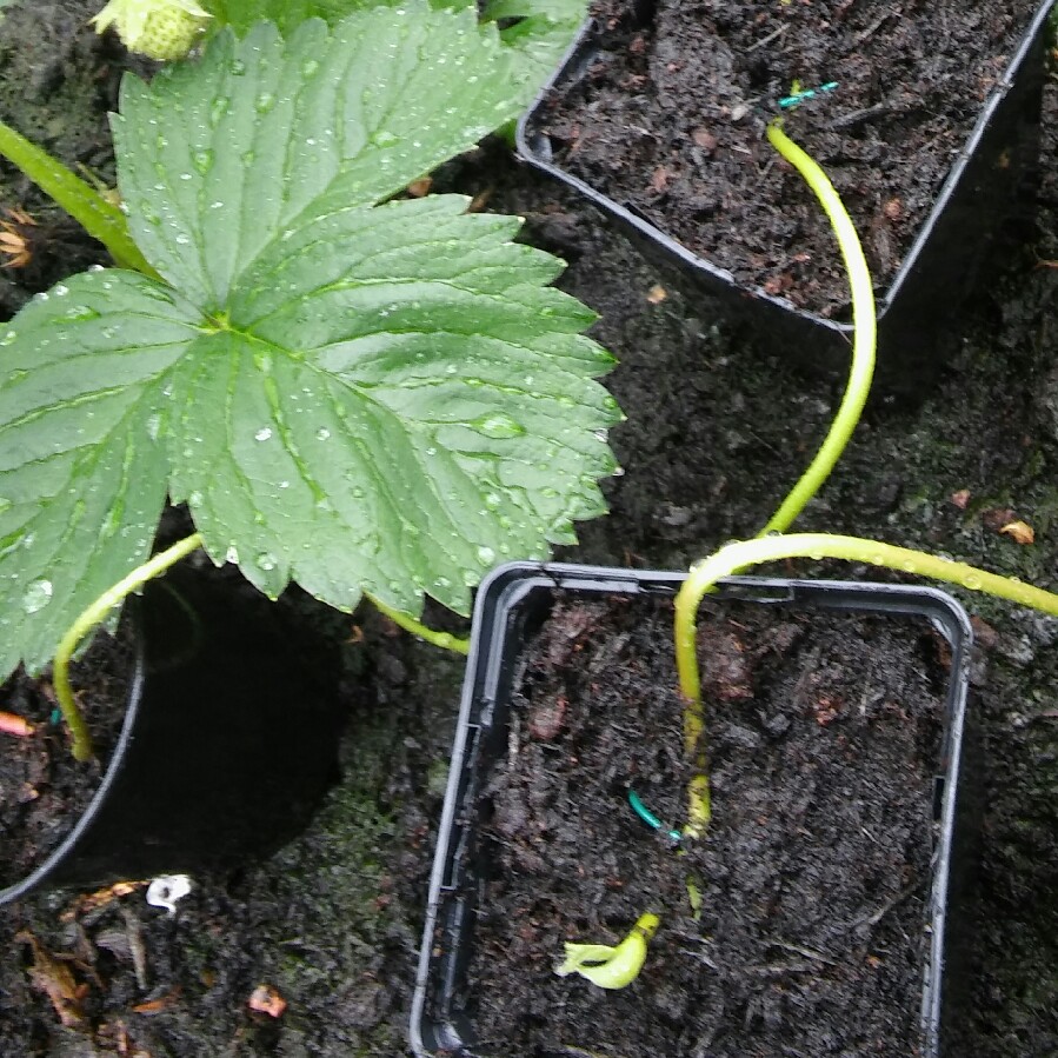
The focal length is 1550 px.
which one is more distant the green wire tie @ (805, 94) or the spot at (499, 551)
The green wire tie @ (805, 94).
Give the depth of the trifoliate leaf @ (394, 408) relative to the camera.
0.260 metres.
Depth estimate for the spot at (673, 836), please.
0.254 metres.
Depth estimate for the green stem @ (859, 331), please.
0.264 metres.
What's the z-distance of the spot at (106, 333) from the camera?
0.270 metres.
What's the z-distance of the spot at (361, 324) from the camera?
0.264 metres.
